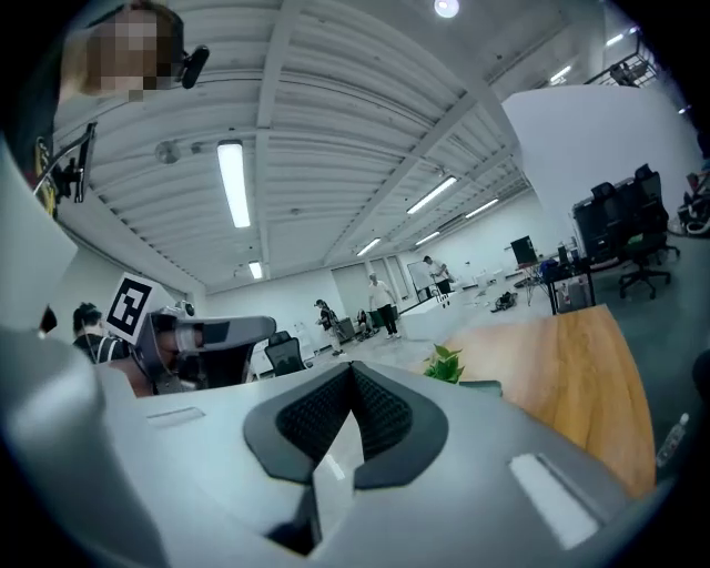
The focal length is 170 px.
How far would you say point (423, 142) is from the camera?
5.708ft

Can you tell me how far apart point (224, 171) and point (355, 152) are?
4.838 feet

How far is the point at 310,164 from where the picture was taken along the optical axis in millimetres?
1731

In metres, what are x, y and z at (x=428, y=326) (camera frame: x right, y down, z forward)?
(1.475, 0.911, 3.118)

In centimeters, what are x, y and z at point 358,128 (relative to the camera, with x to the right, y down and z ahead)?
(4.4, -163.1, 141.5)

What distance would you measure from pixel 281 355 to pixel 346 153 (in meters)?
2.88

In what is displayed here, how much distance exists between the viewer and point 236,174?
110.4cm

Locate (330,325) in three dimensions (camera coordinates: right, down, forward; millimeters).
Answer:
(-654, 1178, 4313)

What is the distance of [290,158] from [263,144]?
0.49 meters

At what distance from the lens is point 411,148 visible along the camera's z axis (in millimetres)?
1894

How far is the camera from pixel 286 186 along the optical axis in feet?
6.40

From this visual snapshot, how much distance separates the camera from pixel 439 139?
1542mm

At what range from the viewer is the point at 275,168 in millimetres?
1575

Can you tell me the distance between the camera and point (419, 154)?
6.092 feet

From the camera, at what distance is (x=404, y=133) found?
1.61 m
